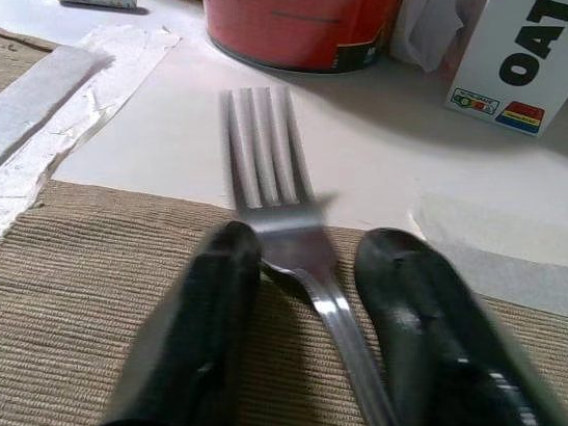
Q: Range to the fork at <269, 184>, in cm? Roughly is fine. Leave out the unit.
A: 14
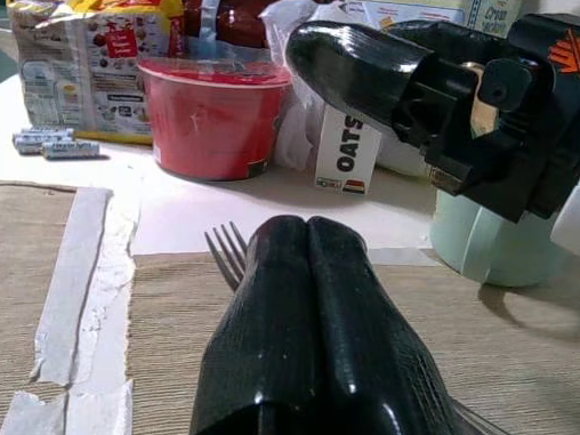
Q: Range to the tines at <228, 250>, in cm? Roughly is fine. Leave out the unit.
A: 29
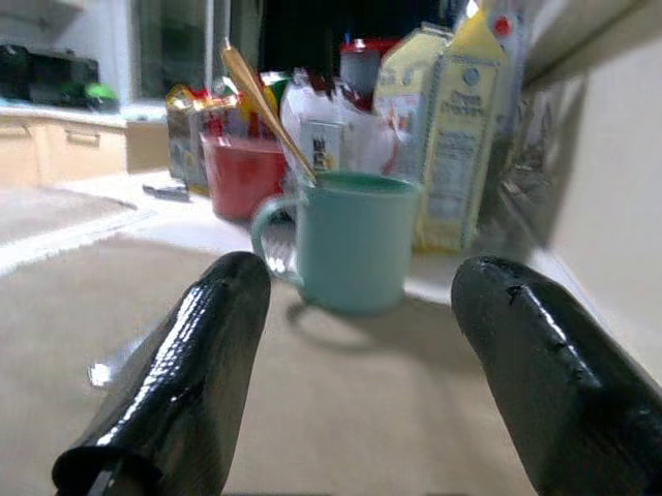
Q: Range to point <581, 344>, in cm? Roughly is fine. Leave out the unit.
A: 6
